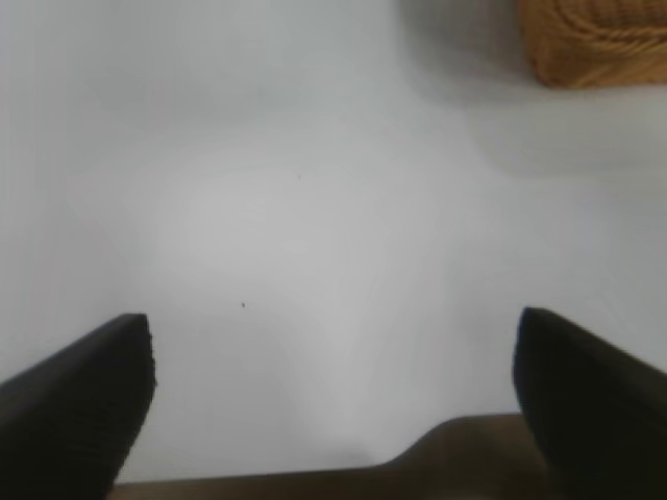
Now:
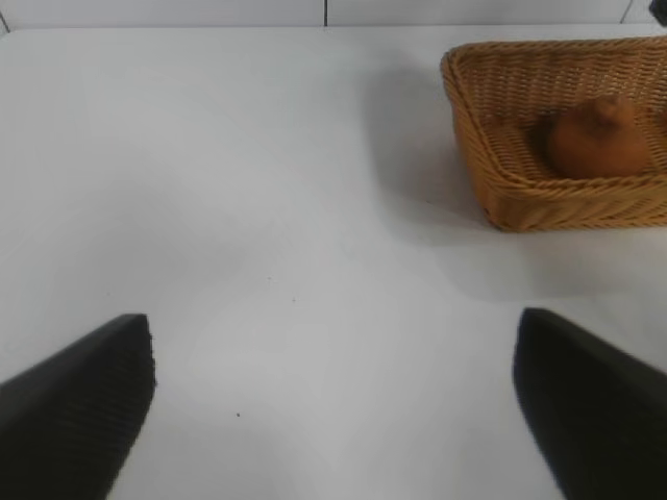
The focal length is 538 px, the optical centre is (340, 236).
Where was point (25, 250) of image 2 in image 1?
out of view
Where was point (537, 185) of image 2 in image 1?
[609, 36]
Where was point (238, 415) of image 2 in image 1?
[242, 305]
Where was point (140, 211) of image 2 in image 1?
[114, 61]
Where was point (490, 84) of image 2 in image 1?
out of view
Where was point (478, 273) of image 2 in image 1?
[516, 141]
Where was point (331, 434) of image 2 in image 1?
[343, 325]
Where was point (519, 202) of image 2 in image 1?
[581, 58]
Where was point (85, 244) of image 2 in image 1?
[55, 102]
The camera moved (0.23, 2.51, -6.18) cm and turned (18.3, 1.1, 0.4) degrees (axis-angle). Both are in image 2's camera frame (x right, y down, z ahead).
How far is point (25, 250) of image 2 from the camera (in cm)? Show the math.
Same point in image 1: out of view, so can't triangulate
Estimated depth ≈ 45.4 cm
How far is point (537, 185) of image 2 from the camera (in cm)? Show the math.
Same point in image 1: (609, 36)
Lens distortion: small
With the camera's turn undone = (609, 36) rotated by (-18.3, -1.1, -0.4) degrees = (579, 216)
Parallax in x = 579 − 537 = 42 px
Pixels from centre = 579 − 340 = 239 px
Depth = (focal length × move right − pixels from centre × move ahead) / parallax = (538 × 0.23 − 239 × (-6.18)) / 42 = (123.74 − (-1477.02)) / 42 = 1600.76 / 42 = 38.1 cm
